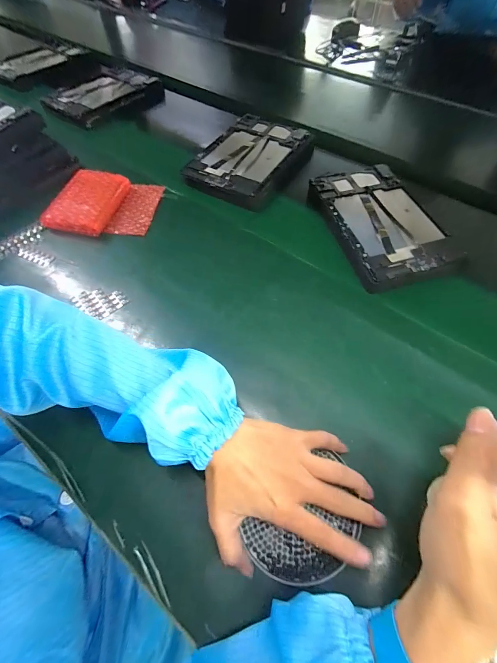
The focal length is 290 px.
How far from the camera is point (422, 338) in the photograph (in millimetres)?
357

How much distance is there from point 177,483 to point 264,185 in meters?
0.449

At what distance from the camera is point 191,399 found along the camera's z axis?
244 mm

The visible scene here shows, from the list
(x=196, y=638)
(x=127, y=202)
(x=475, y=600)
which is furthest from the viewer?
(x=127, y=202)

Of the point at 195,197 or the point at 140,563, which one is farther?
the point at 195,197

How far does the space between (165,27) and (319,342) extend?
4.200ft

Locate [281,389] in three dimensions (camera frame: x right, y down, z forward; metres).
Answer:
(0.040, 0.068, 0.345)

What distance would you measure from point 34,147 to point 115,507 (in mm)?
572

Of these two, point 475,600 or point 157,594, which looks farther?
point 157,594

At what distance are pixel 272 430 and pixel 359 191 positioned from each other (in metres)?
0.411

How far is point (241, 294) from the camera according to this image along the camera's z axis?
21.81 inches

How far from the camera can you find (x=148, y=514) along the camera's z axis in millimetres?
293

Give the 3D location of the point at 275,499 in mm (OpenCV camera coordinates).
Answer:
(23, 136, 241)

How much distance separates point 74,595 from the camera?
258 millimetres

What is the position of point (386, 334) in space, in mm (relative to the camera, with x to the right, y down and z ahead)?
(178, 3, 365)

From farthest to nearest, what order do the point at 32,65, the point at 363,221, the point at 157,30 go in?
the point at 157,30 > the point at 32,65 > the point at 363,221

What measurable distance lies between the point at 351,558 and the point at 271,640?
7.8 cm

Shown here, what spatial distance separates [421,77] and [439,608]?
106.3cm

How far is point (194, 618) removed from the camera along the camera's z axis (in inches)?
9.86

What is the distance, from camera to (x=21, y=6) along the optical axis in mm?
1395

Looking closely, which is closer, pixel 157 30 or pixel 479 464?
pixel 479 464

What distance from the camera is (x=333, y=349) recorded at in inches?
14.17

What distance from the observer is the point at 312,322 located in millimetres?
380
